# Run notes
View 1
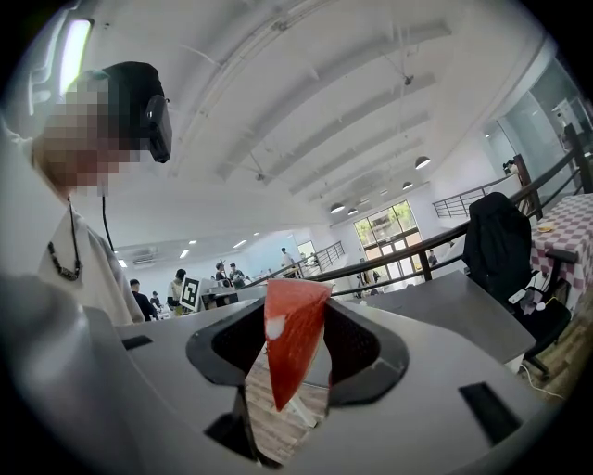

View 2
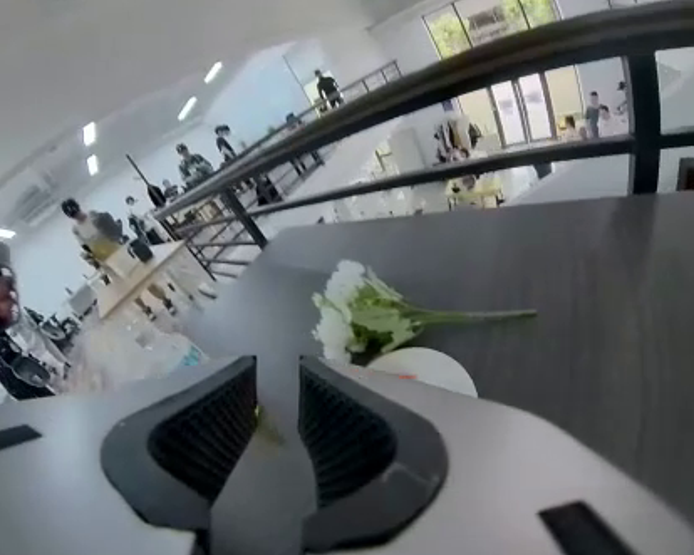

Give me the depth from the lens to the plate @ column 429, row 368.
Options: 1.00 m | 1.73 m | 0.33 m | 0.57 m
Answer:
0.33 m
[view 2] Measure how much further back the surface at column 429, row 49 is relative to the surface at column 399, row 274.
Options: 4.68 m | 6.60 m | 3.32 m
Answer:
4.68 m
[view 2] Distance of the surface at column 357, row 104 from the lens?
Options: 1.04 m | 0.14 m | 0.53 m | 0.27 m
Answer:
0.53 m
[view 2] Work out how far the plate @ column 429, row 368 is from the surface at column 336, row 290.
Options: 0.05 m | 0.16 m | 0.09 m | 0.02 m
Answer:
0.16 m
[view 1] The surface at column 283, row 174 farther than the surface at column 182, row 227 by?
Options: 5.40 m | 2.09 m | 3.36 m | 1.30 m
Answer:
2.09 m
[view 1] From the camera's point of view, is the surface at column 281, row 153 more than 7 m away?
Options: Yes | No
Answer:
No
